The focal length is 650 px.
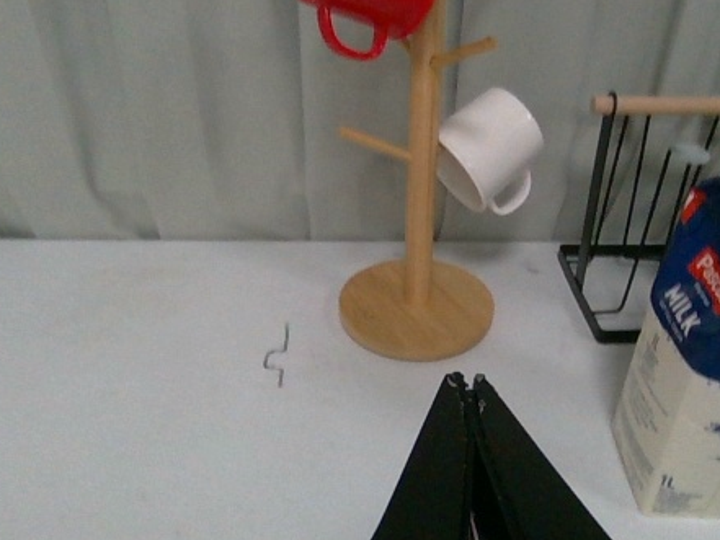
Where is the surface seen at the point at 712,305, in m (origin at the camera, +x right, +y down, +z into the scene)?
(0.177, 0.018, 0.318)

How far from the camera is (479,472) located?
80mm

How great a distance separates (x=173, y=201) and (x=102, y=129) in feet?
0.282

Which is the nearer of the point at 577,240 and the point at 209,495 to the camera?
the point at 209,495

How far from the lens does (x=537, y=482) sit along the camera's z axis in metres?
0.075

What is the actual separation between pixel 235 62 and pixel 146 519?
0.334 metres

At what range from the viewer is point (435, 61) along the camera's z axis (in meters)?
0.409

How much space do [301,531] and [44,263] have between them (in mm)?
379

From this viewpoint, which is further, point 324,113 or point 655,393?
point 324,113

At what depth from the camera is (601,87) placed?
0.526 metres

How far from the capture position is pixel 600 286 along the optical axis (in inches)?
22.18

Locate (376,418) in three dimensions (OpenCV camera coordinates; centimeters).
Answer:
(1.2, 10.0, 44.5)

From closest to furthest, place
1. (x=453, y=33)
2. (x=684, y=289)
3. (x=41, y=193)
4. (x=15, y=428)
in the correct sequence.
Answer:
(x=684, y=289), (x=15, y=428), (x=453, y=33), (x=41, y=193)

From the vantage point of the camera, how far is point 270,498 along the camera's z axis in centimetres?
39.4

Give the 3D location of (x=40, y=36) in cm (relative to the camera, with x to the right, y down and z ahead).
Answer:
(-24.5, -17.9, 50.2)

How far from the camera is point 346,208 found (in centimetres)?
60.2

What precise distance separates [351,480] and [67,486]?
0.560 ft

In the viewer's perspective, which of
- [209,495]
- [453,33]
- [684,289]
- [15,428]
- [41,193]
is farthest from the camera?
[41,193]

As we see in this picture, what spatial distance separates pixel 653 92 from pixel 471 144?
19.5 centimetres

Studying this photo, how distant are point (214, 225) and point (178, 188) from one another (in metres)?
0.052

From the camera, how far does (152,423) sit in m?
0.446

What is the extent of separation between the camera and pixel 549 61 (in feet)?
1.651

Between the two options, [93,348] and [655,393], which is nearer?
[655,393]
